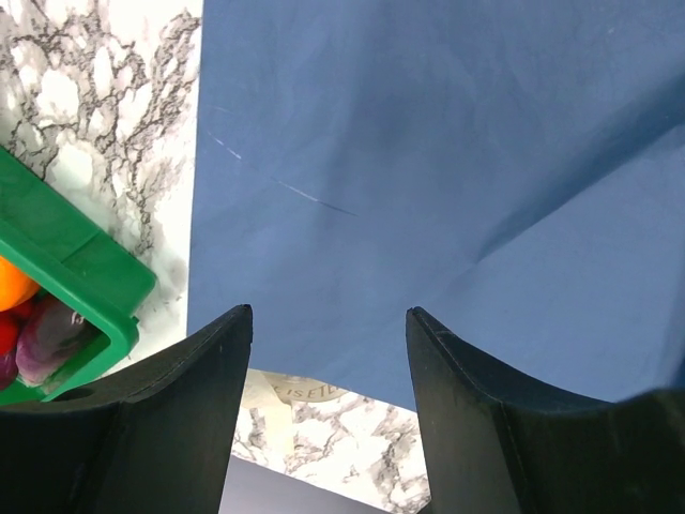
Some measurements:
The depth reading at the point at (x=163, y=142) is 0.235m.
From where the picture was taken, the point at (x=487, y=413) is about 0.066m away.
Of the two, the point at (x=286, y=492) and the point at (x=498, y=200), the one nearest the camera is the point at (x=498, y=200).
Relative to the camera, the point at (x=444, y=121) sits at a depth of 0.205m.
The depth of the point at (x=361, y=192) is 0.233m.
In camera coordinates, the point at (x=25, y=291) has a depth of 0.254m.
